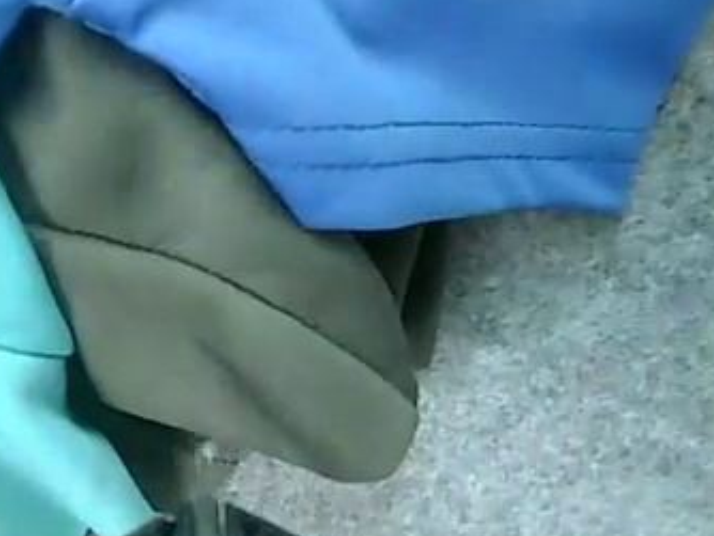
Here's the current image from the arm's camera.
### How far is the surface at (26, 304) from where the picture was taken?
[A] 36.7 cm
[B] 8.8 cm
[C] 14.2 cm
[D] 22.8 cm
C

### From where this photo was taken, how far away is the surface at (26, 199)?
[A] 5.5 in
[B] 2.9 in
A

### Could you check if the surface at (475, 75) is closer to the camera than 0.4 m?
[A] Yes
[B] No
A

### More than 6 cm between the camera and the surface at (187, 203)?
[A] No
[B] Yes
B

